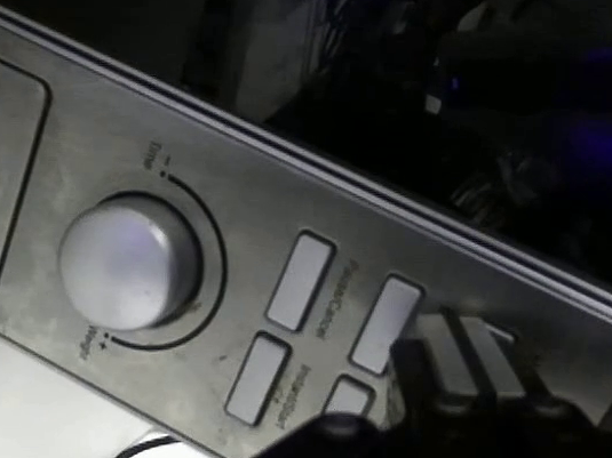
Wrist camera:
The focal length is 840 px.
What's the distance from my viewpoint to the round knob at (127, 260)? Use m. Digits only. 0.190
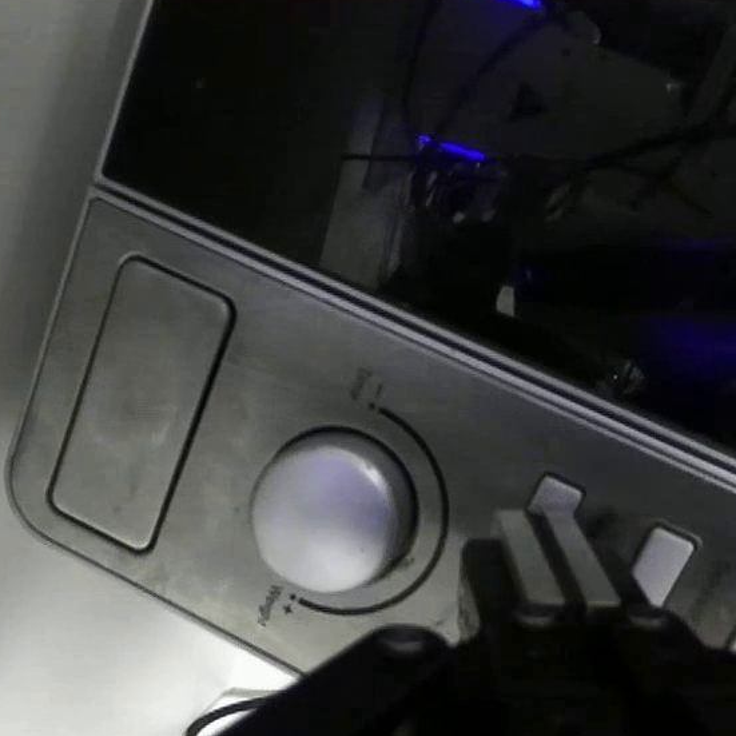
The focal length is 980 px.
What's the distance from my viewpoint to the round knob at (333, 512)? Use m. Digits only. 0.189
